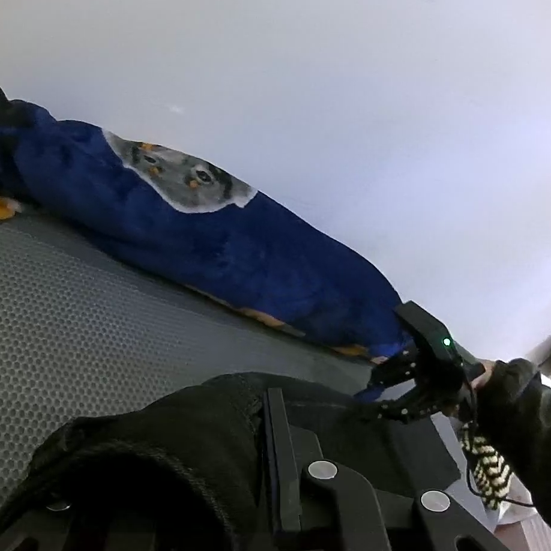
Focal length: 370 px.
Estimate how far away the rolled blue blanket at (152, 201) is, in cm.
38.8
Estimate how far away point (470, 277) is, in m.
0.691
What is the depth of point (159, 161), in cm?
35.2
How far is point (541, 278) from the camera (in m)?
0.779
